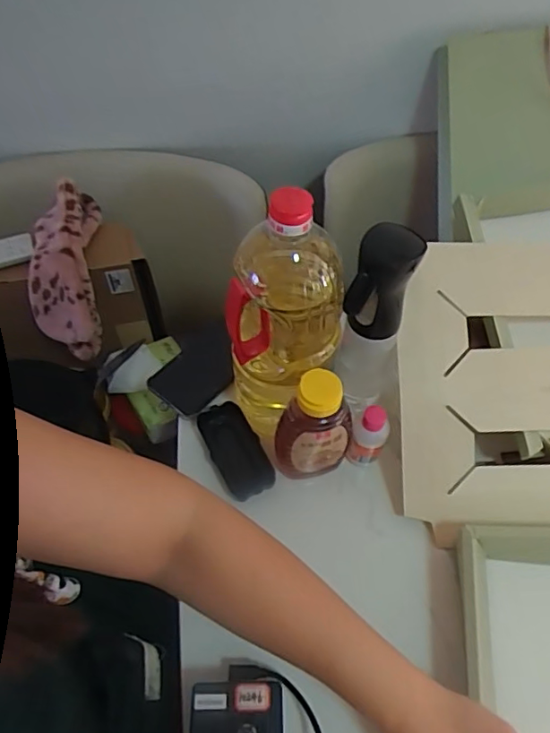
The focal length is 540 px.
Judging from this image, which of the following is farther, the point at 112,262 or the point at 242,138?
the point at 242,138

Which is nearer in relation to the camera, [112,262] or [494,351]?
[494,351]

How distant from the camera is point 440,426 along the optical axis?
54.7cm

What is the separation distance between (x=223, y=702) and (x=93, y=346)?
18.20 inches

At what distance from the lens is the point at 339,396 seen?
0.482 metres

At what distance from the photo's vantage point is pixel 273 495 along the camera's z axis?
58.9 cm

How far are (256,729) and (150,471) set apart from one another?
22.3 centimetres

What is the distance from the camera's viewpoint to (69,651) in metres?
0.427

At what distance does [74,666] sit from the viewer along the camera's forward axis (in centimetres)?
42.8

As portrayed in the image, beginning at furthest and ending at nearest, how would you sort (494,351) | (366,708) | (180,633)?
(494,351) → (180,633) → (366,708)

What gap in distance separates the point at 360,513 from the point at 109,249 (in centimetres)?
46.1

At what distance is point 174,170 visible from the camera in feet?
2.640

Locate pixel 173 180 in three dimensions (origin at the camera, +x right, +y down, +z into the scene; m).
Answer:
(-0.153, -0.279, 0.814)

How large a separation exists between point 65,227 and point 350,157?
40.5cm

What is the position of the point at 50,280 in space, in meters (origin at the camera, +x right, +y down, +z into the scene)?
(-0.283, -0.109, 0.684)

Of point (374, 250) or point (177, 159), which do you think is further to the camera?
point (177, 159)

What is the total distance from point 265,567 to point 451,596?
223 millimetres

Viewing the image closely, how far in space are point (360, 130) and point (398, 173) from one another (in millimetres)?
101

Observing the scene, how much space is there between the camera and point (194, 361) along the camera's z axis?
0.886m

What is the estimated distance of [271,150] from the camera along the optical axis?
85.4cm

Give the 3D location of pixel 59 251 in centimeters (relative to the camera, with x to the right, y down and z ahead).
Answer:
(-27.0, -14.4, 68.0)

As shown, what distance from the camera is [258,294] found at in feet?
1.536

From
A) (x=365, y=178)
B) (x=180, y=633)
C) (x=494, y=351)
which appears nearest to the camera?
(x=180, y=633)
